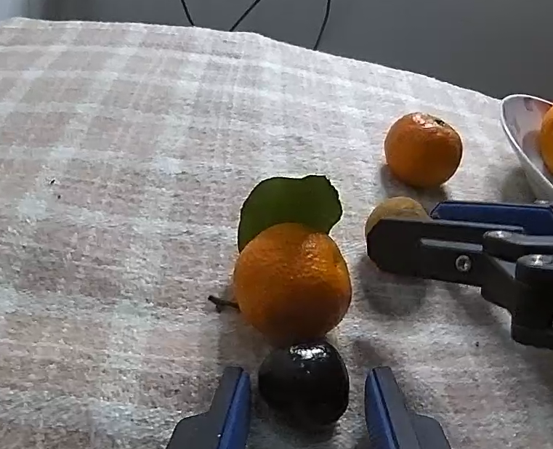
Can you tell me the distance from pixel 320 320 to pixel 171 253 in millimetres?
62

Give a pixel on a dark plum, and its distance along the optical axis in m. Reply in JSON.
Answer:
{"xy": [304, 383], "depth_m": 0.110}

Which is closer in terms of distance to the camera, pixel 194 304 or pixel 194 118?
pixel 194 304

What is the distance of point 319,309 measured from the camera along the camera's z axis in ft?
0.408

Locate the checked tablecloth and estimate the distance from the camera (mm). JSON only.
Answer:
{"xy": [27, 233], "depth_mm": 149}

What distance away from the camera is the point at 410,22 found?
22.58 inches

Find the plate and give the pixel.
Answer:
[517, 124]

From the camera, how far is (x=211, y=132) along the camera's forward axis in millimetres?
217

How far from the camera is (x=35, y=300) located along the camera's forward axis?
0.131 m

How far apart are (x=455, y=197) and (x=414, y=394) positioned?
0.412 feet

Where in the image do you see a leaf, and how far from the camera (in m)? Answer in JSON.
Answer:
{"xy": [289, 203], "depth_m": 0.138}

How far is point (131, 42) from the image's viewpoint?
10.88 inches

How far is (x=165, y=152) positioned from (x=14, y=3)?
38.1 cm

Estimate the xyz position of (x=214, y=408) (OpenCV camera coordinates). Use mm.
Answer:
(-15, 43, 98)

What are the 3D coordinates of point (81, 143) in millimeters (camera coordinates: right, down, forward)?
(-91, -39, 192)

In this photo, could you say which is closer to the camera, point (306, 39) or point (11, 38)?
point (11, 38)

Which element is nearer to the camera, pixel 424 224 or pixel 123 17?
pixel 424 224

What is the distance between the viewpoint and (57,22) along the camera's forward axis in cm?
28.5

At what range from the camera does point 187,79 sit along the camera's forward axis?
25.2 centimetres

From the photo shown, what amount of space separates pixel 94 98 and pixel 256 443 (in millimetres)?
192

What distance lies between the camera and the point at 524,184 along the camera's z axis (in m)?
0.251
